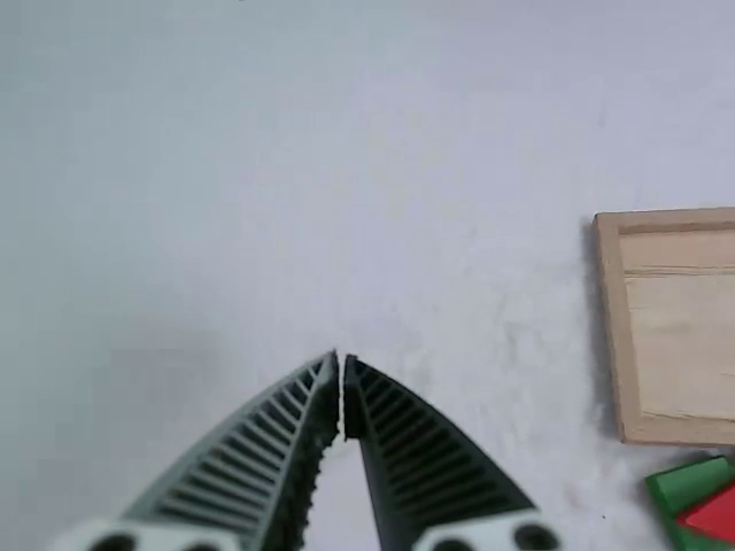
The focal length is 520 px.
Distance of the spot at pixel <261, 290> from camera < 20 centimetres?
no
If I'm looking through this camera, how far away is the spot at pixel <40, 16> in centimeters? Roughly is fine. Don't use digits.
thirty-nine centimetres
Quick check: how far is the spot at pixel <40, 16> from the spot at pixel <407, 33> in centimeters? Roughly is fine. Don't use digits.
twenty-eight centimetres
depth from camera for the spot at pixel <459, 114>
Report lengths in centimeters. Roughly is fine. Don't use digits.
thirty-two centimetres
